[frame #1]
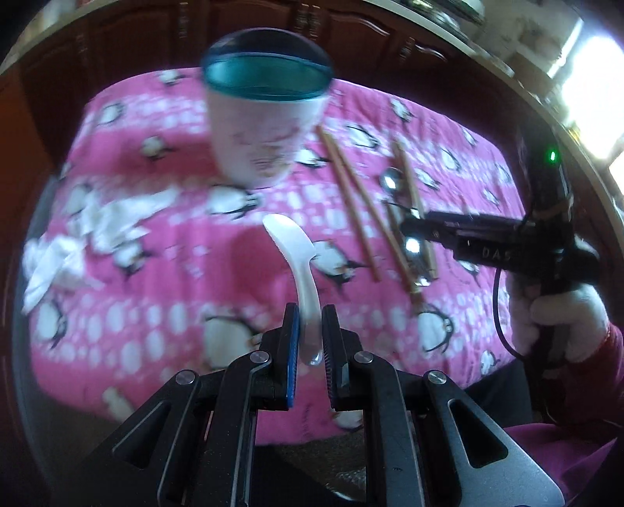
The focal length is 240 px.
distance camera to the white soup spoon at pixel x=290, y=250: 14.0cm.
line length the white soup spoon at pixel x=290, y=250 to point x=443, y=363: 18.8cm.
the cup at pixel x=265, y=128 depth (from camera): 16.7cm.
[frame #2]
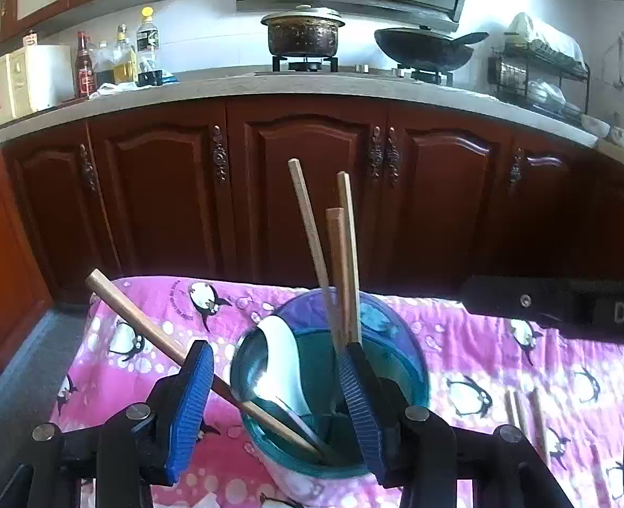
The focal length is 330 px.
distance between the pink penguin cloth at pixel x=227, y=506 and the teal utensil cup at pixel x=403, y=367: 17.9cm.
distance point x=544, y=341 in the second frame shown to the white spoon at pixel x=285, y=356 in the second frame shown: 33.2cm.
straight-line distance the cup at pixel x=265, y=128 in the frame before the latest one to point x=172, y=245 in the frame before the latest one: 12.5cm.
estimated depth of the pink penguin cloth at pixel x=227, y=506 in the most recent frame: 20.1cm.
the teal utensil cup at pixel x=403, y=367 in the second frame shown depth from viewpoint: 21.0cm.
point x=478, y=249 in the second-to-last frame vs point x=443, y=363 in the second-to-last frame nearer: Point x=478, y=249 in the second-to-last frame.
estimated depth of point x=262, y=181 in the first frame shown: 23.3cm.
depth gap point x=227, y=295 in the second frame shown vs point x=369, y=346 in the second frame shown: 13.1cm.
